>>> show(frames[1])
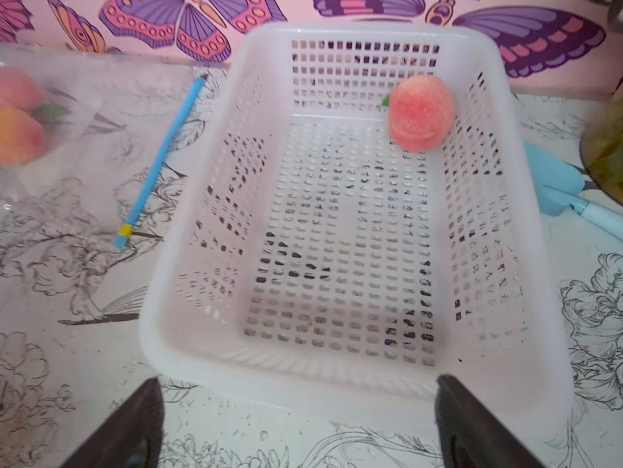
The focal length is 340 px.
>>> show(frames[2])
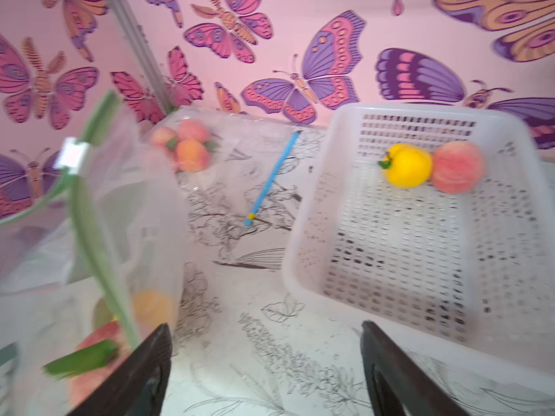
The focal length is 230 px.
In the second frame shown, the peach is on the left.
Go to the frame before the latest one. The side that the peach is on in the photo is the left.
